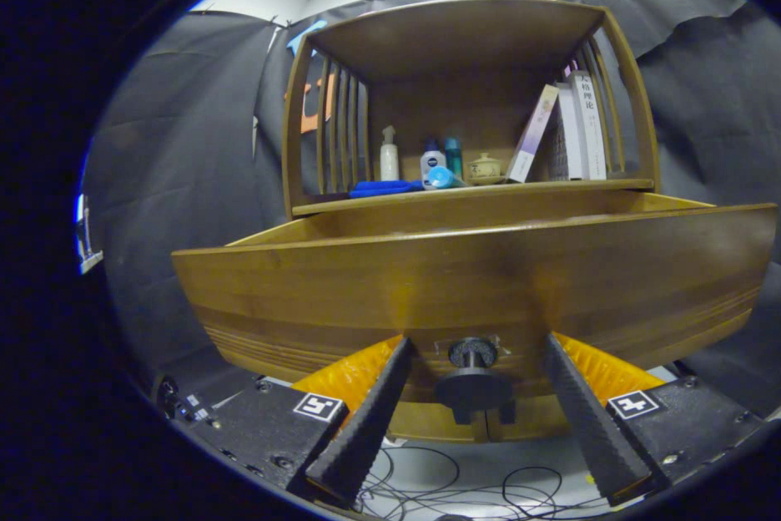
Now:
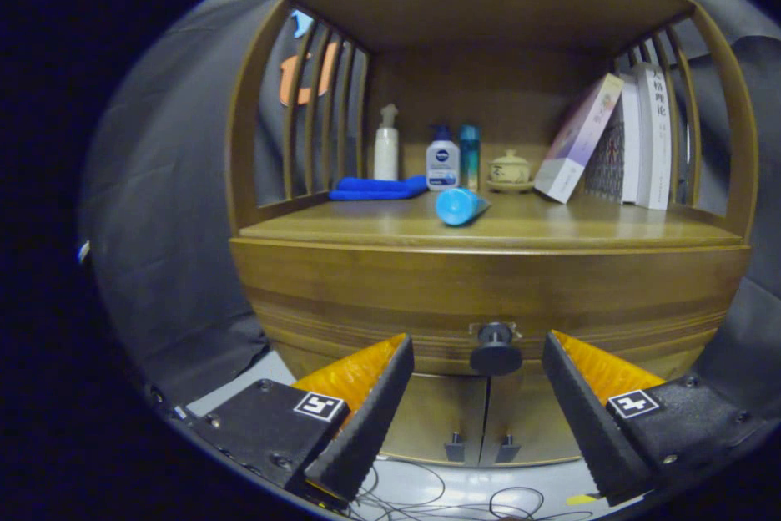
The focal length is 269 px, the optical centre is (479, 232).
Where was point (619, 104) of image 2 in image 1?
[557, 106]
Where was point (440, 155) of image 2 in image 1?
[431, 162]
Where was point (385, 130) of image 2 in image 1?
[387, 147]
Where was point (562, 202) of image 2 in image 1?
[521, 182]
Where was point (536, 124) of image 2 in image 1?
[505, 132]
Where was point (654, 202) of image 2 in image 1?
[594, 175]
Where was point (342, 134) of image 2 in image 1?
[352, 153]
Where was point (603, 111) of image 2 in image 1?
[544, 113]
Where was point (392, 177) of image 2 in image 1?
[396, 180]
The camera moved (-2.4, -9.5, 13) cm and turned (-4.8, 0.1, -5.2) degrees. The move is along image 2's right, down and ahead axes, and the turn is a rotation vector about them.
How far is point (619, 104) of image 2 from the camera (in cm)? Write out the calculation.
In image 1: (557, 106)
Lens distortion: too large to triangulate
Depth ≈ 32.8 cm
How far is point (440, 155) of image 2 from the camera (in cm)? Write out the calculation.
In image 1: (431, 162)
Lens distortion: too large to triangulate
Depth ≈ 47.2 cm
